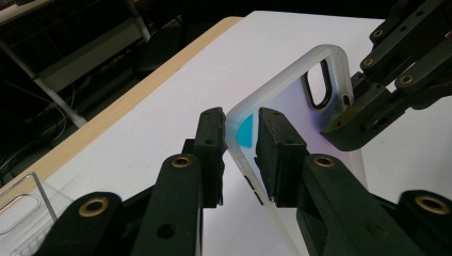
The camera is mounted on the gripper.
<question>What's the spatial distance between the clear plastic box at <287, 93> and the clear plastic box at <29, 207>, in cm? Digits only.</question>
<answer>39.7</answer>
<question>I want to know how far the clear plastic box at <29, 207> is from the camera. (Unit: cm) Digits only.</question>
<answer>32.8</answer>
